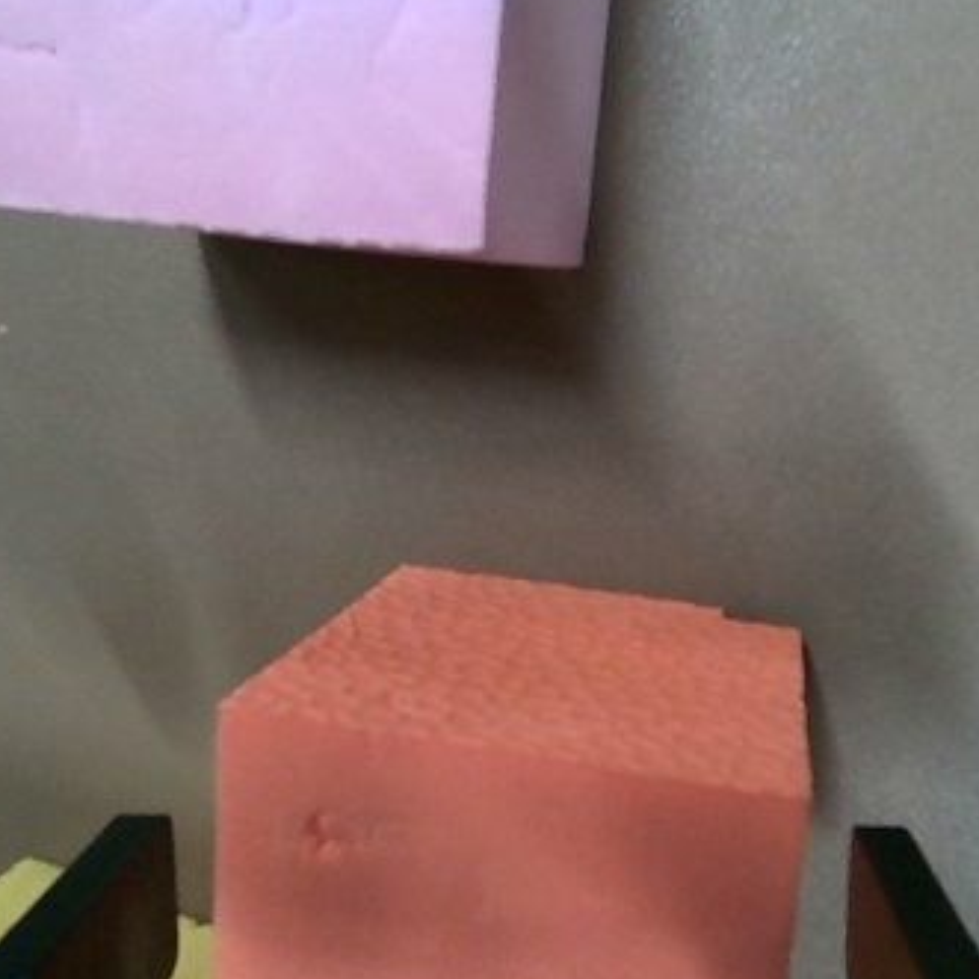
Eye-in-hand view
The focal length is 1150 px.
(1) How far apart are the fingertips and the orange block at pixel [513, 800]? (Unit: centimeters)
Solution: The distance separating the orange block at pixel [513, 800] from the fingertips is 6.1 centimeters.
